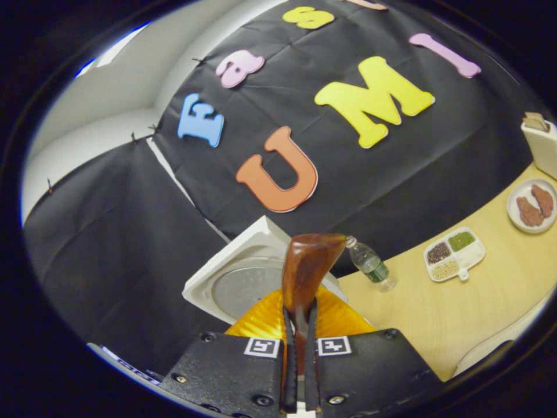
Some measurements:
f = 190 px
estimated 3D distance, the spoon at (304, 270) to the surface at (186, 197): 0.970 m
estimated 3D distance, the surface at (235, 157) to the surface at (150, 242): 0.647 m
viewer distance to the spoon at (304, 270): 0.087 m
